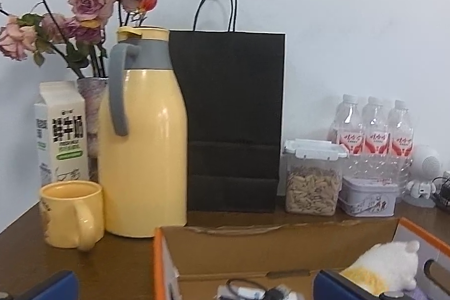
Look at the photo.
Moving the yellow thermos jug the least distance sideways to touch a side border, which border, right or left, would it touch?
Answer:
Left
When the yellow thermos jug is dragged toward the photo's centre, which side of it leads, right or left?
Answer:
Right
